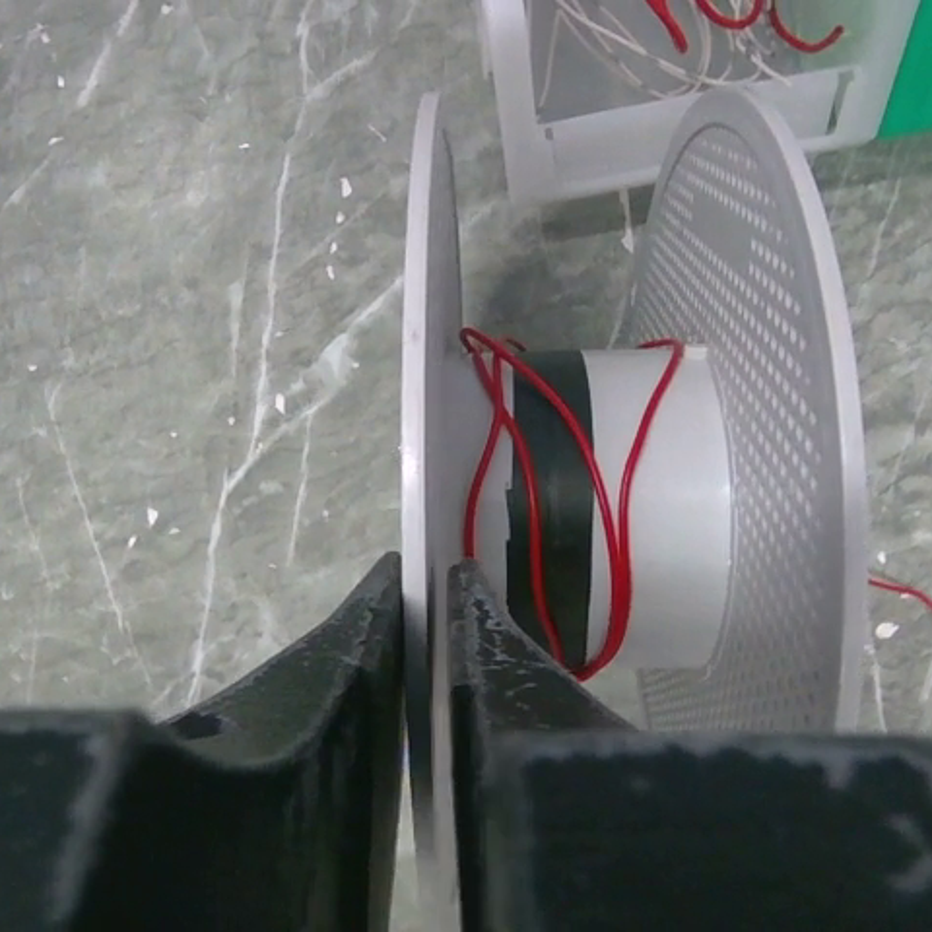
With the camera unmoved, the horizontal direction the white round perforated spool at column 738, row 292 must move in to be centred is left.
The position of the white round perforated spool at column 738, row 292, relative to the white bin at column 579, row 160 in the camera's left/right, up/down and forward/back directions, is 1in to the right, 3in down and 4in back.
